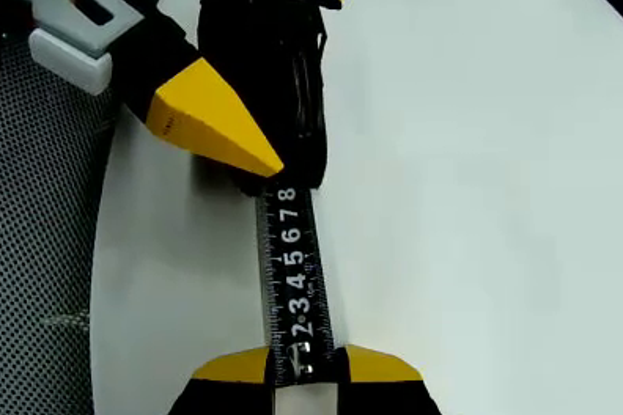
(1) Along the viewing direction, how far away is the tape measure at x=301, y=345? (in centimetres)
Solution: 10.8 centimetres
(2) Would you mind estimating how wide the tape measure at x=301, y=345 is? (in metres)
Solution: 0.022 metres
